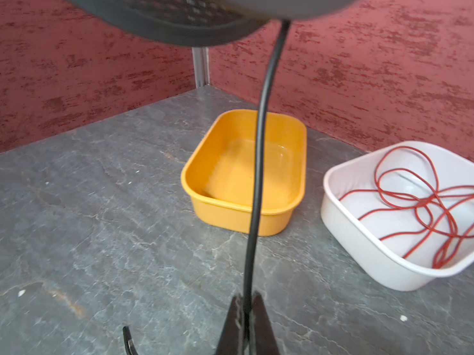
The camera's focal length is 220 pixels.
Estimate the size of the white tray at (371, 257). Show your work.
Real size ≈ 18.1 cm
Edges: (379, 149), (469, 265)
Apparent size = sqrt((469 - 379)^2 + (265 - 149)^2) = 147 px
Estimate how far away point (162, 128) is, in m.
0.505
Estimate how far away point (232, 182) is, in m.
0.376
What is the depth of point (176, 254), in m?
0.280
